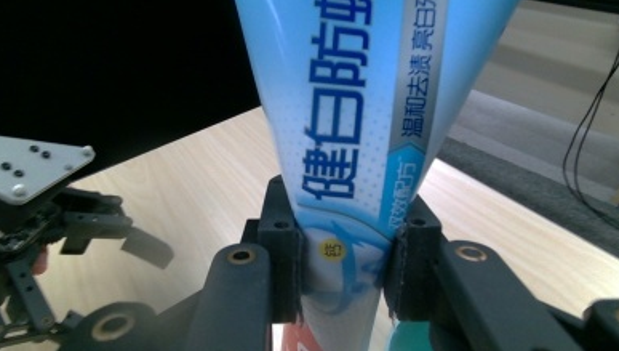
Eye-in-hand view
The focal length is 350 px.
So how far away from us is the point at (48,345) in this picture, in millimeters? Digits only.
318

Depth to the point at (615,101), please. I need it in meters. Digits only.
1.108

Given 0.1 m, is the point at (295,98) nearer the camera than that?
Yes.

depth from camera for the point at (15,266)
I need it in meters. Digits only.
0.213

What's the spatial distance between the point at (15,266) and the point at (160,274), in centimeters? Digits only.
16.8

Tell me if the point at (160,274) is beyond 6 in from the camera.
Yes.

